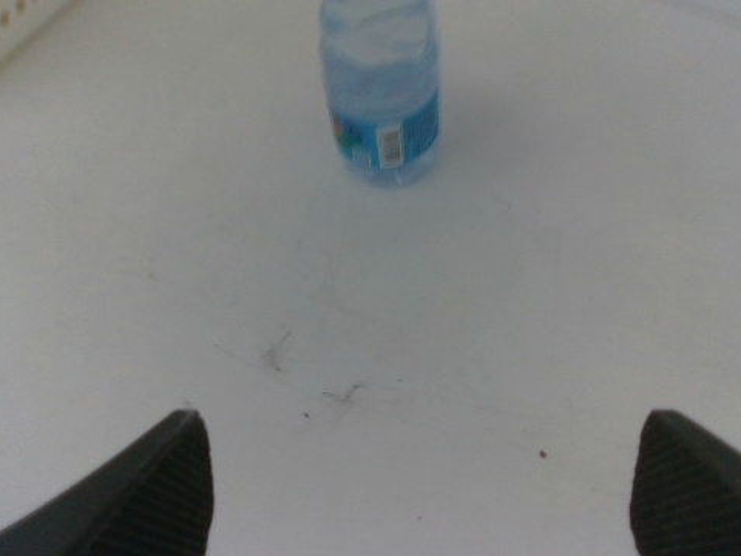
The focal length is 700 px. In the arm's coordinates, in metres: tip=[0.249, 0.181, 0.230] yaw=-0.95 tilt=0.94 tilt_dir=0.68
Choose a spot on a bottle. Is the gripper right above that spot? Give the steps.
Bottle: pixel (383, 93)
Going straight down, the gripper lands: below the image
Offset right in the image ≈ -0.019 m
Offset up in the image ≈ 0.241 m
Image right, in the arm's axes = (cos(yaw), sin(yaw)) = (cos(-0.95), sin(-0.95)) = (0.582, -0.813)
Image up, in the arm's axes = (-sin(yaw), cos(yaw)) = (0.813, 0.582)
Move = offset right × image right + offset up × image up = -0.019 × (0.582, -0.813) + 0.241 × (0.813, 0.582) = (0.185, 0.156) m
Goal = tip + move = (0.249, 0.181) + (0.185, 0.156) = (0.434, 0.337) m
Length of the move = √(0.185² + 0.156²) = 0.242 m
Lined up (within 0.02 m)? 0.242 ≥ 0.02, so no
